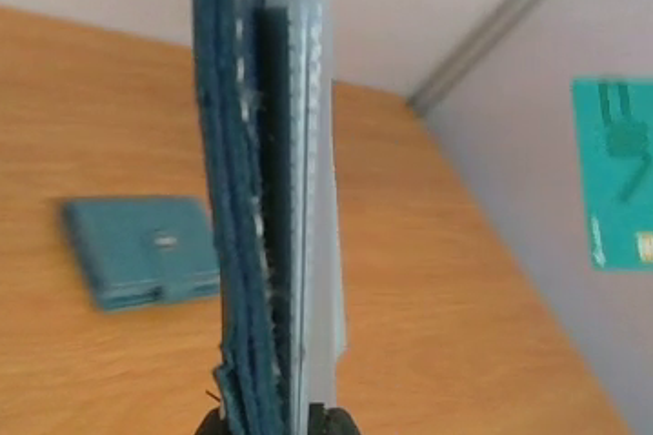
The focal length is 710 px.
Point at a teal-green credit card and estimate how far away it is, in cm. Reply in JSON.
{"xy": [635, 146], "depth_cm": 30.2}
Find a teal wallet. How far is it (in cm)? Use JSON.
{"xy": [142, 248], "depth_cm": 44.9}
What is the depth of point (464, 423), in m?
0.56
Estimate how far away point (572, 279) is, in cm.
80.8
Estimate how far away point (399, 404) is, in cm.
53.1
